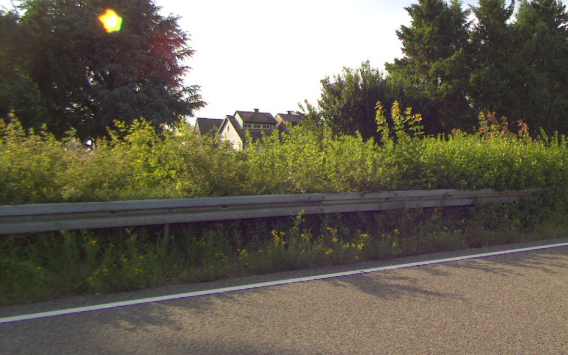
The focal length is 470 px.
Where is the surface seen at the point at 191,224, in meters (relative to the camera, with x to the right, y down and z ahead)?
(-1.22, 0.60, 6.66)

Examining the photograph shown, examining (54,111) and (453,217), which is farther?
(54,111)

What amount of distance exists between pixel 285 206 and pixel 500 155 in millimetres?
4359

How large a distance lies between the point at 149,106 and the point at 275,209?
21.8m

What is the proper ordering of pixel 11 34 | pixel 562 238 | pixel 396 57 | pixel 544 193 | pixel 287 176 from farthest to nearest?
1. pixel 396 57
2. pixel 11 34
3. pixel 544 193
4. pixel 562 238
5. pixel 287 176

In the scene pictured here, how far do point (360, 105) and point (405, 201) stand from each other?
23.3 m

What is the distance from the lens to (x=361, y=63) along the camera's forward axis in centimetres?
2987

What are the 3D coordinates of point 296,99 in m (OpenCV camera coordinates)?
(0.94, -5.46, 34.34)

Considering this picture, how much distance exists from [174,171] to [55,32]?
20612 millimetres

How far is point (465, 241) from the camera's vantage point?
7.28m

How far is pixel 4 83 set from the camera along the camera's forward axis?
70.5 feet

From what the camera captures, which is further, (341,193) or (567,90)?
(567,90)

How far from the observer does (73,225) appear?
5.83 metres

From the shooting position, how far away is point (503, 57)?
36.7m

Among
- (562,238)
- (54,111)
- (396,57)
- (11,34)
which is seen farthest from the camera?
(396,57)

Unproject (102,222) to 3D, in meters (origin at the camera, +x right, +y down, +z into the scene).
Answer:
(-2.11, 0.50, 5.96)

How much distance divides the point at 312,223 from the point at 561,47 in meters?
40.6

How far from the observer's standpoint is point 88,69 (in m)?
32.5

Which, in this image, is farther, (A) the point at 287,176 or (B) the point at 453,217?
(B) the point at 453,217

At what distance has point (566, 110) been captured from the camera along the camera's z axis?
3655 centimetres

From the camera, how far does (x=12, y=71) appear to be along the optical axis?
23.8 meters

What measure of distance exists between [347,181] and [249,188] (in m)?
1.64

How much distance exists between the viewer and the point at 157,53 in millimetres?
27279
